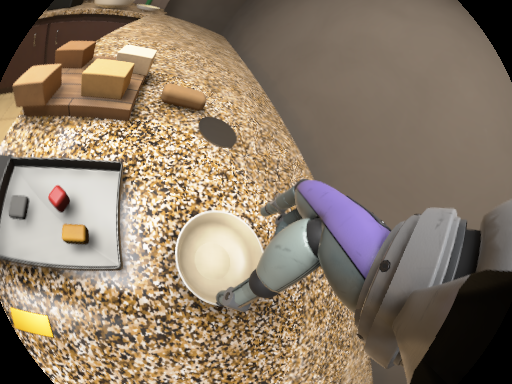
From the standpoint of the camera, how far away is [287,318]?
233mm

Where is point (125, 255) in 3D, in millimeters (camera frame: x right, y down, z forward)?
(-156, 76, 148)

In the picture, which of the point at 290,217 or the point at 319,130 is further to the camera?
the point at 319,130

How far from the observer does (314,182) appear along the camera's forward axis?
0.112m

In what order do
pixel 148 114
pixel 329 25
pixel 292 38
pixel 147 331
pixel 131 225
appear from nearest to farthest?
pixel 147 331 < pixel 131 225 < pixel 148 114 < pixel 329 25 < pixel 292 38

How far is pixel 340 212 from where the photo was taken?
7.1 centimetres

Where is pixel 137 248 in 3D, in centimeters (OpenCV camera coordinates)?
(-14.5, 6.9, 16.2)

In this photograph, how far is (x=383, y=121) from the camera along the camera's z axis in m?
0.430

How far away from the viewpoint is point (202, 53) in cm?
60.7

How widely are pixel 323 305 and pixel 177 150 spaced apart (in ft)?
1.447

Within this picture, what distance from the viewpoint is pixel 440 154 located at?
0.280 meters

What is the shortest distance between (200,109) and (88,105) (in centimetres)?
25.4

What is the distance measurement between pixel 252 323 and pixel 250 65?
142.7cm

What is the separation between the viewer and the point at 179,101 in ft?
1.007

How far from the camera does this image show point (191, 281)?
0.563 feet

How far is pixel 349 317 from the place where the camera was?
1.070 ft

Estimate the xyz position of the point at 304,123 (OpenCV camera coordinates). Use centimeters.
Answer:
(21.9, -30.9, 69.2)

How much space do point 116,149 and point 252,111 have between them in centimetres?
45.5

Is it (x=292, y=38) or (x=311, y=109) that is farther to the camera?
(x=292, y=38)

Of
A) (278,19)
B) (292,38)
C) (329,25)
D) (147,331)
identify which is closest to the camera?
(147,331)

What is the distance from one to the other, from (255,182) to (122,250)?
27.9 centimetres

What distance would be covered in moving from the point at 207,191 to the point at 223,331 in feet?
0.716

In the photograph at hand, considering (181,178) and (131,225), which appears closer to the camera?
(131,225)
